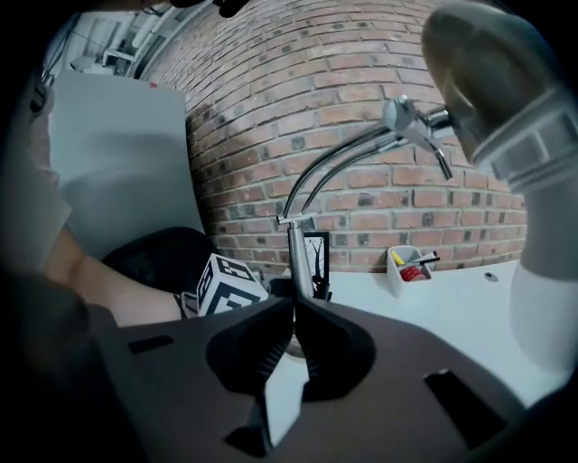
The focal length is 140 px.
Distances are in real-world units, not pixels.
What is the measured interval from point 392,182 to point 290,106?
35.1 centimetres

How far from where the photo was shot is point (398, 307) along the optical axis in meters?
0.250

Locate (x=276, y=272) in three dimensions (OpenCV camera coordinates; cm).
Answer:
(-6.2, 16.4, 52.2)

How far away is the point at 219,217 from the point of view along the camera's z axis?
20.73 inches

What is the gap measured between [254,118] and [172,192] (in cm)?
35.4

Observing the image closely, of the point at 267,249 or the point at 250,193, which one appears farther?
the point at 267,249

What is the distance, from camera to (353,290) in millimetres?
342

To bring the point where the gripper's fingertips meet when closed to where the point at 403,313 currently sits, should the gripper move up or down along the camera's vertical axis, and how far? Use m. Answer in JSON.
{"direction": "down", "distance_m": 0.135}

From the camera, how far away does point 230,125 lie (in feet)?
1.248

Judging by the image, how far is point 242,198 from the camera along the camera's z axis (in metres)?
0.460

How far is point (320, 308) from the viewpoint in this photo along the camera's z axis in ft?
0.265

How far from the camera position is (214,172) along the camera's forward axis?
0.463 m

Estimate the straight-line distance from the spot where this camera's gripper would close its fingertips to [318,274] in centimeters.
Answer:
31.4

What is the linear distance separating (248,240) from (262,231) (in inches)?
3.06

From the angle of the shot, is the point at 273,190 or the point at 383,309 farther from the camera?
the point at 273,190

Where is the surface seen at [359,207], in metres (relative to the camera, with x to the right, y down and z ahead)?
(0.184, -0.064, 0.350)

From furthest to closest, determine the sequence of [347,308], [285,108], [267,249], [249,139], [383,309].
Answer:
[267,249] > [249,139] > [285,108] > [383,309] > [347,308]

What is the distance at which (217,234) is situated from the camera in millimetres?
568

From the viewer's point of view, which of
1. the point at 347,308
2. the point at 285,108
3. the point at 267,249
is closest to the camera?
the point at 347,308

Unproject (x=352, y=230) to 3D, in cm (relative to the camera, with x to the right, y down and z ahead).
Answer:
(17.3, -0.2, 37.7)

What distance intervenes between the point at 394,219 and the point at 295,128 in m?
0.371

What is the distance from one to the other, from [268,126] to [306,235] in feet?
1.161

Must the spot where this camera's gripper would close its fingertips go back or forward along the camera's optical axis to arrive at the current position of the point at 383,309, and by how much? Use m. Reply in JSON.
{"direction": "forward", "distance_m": 0.153}

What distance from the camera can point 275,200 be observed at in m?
0.423

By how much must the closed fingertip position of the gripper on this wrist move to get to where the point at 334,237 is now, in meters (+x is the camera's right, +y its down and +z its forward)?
(0.133, -0.033, 0.295)

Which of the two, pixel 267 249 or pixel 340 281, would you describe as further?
pixel 267 249

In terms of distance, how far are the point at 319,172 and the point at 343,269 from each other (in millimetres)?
309
